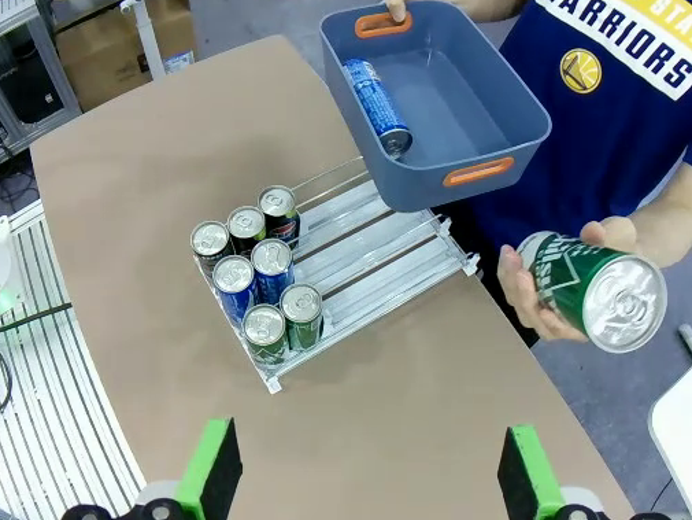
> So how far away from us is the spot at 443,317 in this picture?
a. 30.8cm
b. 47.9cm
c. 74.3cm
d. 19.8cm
c
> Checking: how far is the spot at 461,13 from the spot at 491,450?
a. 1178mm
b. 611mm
b
